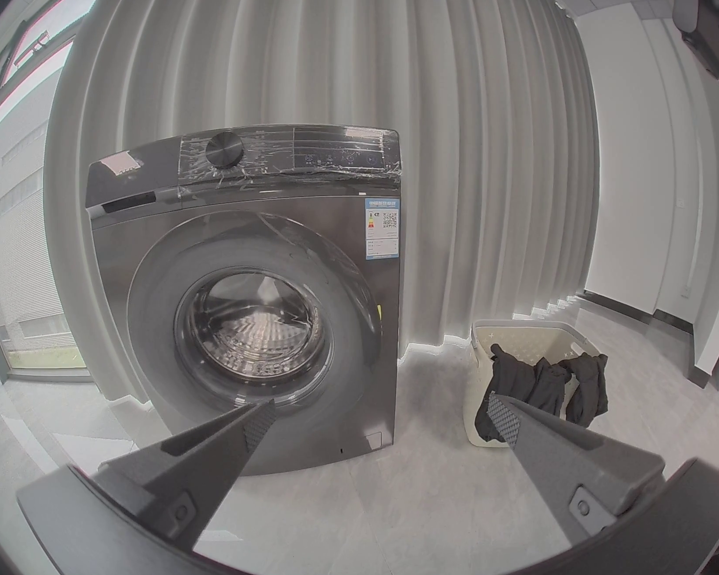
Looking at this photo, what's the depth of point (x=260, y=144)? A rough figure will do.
12 in
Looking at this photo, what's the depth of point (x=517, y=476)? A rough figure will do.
18 in
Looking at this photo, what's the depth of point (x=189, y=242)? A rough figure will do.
12 in
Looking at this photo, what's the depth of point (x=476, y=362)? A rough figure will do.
23 in
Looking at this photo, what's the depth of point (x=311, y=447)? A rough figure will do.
21 in
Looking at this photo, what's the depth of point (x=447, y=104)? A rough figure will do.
30 in
